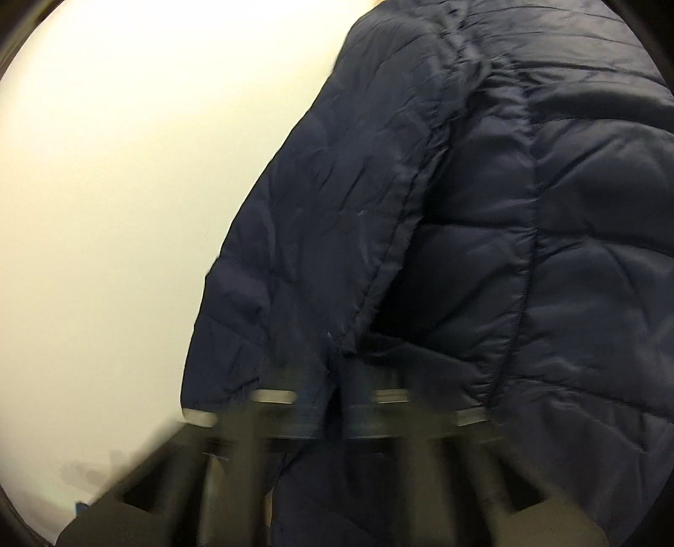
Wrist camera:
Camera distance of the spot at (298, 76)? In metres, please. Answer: 0.222
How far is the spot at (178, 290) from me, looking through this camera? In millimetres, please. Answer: 215
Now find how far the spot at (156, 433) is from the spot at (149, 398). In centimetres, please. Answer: 5.7
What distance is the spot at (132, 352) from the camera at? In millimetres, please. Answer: 193
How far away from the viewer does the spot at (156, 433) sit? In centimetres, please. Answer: 21.7
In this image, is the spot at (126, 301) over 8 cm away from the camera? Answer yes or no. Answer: yes
